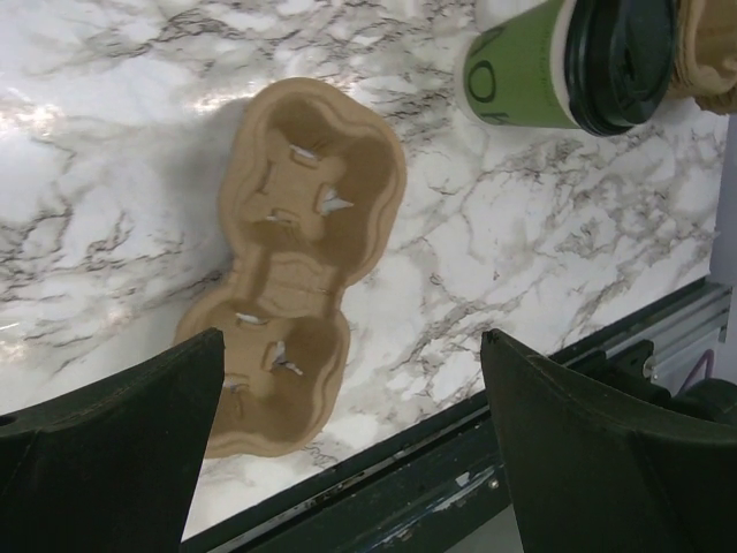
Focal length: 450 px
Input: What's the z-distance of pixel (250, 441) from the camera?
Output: ~26 cm.
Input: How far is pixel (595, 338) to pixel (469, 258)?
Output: ~23 cm.
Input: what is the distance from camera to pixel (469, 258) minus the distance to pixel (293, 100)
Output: ~15 cm.
